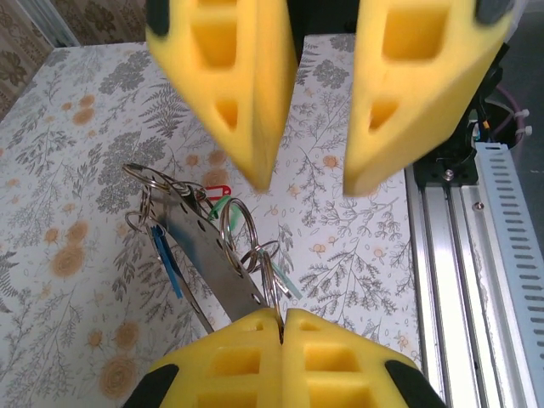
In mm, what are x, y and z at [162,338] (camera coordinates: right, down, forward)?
(-124, 148, 363)

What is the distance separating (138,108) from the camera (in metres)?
0.573

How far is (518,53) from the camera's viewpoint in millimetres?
512

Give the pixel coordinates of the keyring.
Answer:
[236, 223]

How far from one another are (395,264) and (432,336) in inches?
3.14

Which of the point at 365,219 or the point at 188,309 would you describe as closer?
the point at 188,309

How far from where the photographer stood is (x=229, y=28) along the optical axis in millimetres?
69

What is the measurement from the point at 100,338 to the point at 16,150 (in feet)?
1.302

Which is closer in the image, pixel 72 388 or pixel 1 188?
pixel 72 388

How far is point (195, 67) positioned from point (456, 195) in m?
0.410

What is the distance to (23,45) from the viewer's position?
2.270 feet

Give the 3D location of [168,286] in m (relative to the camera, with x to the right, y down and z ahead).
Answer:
(-0.127, 0.098, 0.394)

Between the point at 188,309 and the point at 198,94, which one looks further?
the point at 188,309

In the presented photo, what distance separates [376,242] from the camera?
38.6 centimetres

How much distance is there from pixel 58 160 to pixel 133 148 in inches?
5.13

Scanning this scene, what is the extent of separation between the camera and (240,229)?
16.49 inches

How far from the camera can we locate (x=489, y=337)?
319 millimetres

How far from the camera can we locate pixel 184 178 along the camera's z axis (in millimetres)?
478
